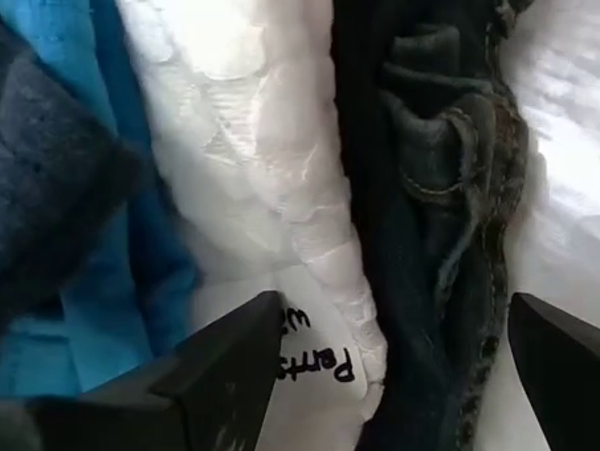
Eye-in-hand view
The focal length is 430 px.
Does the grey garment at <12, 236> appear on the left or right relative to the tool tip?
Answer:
Left.
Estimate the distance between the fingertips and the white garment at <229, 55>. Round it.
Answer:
7 cm.
